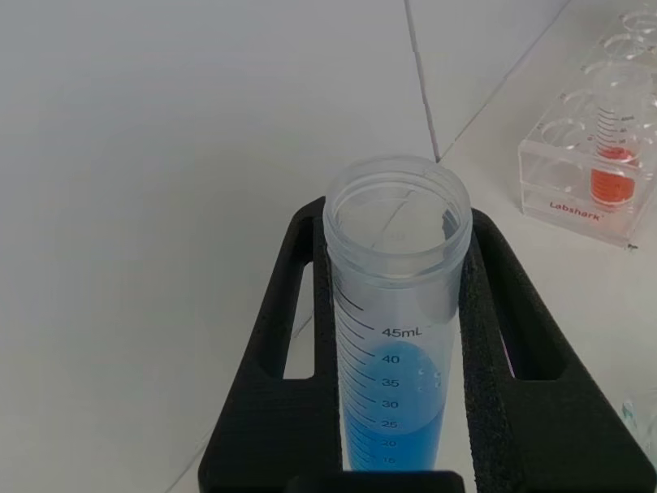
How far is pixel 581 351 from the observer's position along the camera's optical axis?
0.344 metres

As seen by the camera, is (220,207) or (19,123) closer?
(19,123)

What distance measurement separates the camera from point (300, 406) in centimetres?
7.7

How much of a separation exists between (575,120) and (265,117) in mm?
217

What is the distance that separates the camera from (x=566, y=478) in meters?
0.063

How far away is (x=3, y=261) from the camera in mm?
236

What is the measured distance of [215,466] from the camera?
6.8 cm

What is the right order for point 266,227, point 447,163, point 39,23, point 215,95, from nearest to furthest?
point 39,23
point 215,95
point 266,227
point 447,163

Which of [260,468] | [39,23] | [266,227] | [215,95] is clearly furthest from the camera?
[266,227]

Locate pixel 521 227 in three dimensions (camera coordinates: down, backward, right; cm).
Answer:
(-1.5, -41.3, 15.5)

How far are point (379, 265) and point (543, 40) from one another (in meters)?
0.550

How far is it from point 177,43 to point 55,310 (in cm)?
14.5

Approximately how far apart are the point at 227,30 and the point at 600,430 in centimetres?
27.0

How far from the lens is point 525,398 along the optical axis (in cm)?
7.4

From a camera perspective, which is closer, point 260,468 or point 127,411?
point 260,468

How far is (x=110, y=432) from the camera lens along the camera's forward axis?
310 mm

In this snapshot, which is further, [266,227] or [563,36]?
[563,36]

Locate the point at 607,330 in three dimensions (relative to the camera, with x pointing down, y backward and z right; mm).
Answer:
(57, -346, 188)

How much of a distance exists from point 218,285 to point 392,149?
186mm

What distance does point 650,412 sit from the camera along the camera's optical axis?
21.7cm

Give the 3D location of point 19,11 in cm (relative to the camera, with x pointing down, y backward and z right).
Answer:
(-9.3, -20.8, -12.2)

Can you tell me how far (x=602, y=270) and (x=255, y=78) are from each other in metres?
0.275

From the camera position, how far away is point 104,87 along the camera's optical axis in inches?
9.56
